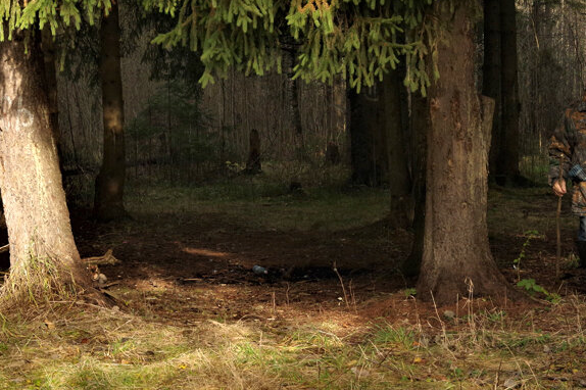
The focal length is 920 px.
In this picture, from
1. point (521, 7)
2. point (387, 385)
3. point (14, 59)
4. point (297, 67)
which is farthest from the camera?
point (521, 7)

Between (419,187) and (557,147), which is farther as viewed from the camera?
(419,187)

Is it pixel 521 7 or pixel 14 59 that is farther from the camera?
pixel 521 7

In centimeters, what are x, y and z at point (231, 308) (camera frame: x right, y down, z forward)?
(-55, 102, 838)

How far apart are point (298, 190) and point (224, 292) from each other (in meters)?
9.63

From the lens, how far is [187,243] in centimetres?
1297

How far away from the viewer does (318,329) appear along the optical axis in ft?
23.7

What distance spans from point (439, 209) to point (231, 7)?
252 cm

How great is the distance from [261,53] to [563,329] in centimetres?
305

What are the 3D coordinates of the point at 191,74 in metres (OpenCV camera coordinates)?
(-1.93, -2.31, 17.41)

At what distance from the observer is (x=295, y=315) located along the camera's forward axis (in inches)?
311

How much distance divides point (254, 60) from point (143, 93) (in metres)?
27.4

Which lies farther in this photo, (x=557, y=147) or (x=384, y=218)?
(x=384, y=218)

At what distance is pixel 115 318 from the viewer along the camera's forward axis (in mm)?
7604

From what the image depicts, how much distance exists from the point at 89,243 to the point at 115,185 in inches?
71.9

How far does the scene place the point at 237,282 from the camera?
10094 millimetres

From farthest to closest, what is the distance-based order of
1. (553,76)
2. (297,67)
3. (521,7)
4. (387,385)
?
(521,7), (553,76), (297,67), (387,385)

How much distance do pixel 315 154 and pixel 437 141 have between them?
17342 mm

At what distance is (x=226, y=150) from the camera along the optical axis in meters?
24.9

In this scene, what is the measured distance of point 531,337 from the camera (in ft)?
21.7

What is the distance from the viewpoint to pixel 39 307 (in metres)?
7.72

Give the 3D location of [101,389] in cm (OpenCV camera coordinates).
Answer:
(-118, 120, 579)

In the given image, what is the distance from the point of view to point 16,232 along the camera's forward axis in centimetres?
828
